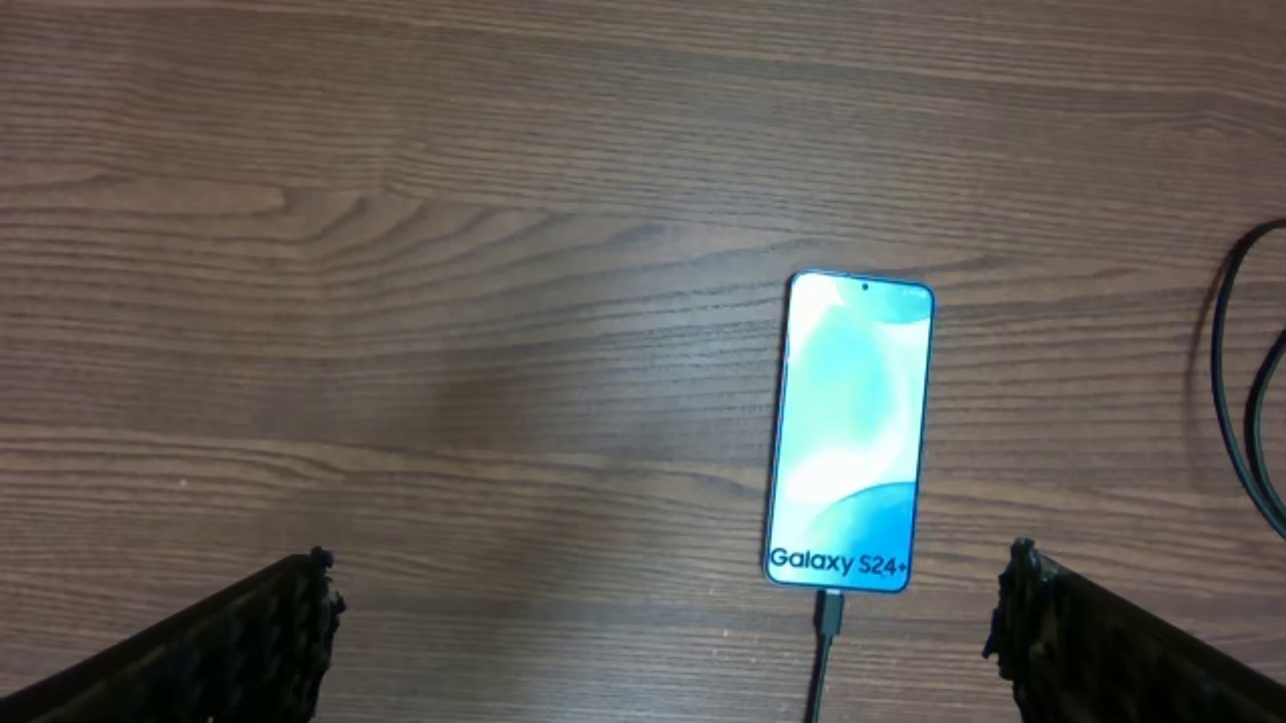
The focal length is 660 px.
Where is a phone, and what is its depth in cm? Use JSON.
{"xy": [859, 320], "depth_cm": 32.9}
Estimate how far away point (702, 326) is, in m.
0.331
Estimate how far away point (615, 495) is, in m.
0.325
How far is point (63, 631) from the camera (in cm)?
30.2
